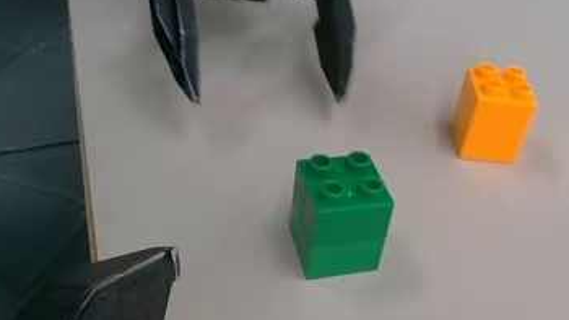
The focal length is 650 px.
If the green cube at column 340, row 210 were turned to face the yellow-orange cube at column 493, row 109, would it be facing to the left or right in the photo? right
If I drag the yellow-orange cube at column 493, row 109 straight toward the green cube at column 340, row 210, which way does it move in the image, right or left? left
